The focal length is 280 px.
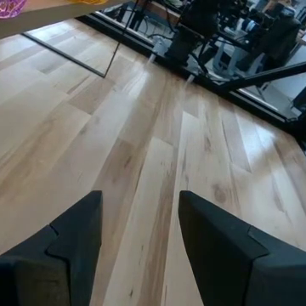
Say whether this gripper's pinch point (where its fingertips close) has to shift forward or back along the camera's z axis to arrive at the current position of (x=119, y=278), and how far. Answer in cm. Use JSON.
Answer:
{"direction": "forward", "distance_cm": 10.1}

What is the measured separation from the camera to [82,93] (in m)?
0.40

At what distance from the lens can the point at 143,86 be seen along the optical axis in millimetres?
534

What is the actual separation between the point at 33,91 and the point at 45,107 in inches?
1.41

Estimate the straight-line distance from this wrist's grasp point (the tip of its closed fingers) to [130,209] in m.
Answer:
0.17

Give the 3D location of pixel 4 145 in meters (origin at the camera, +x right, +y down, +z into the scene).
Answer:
(-0.143, -0.007, 0.250)

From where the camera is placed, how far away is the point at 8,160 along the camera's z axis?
0.24m

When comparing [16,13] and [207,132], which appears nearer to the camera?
[16,13]

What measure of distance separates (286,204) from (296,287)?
1.424ft

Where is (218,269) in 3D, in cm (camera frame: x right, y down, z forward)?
(1.7, 3.2, 7.7)

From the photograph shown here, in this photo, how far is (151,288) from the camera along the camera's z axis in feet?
0.71

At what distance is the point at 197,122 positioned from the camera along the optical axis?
0.52 meters

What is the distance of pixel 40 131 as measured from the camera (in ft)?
0.95

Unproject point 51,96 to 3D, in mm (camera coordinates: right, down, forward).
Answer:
(-135, -75, 353)

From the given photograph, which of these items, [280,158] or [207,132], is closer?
[207,132]

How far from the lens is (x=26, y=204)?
0.708 ft

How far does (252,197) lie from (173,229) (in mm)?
178

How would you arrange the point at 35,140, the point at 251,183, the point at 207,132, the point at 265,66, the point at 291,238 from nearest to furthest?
the point at 35,140 → the point at 291,238 → the point at 251,183 → the point at 207,132 → the point at 265,66

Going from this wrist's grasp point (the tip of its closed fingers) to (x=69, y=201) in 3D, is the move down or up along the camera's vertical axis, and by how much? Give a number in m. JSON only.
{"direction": "down", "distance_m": 0.024}

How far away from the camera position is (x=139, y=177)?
0.32 m

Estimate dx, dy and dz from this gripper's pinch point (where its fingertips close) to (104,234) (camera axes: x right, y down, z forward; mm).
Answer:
(-38, 51, 123)

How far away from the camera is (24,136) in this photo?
0.896ft

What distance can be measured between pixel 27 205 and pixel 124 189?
4.08 inches

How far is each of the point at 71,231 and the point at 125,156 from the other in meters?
0.27

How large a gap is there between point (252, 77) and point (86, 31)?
413 millimetres

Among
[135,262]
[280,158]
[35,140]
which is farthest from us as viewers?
[280,158]
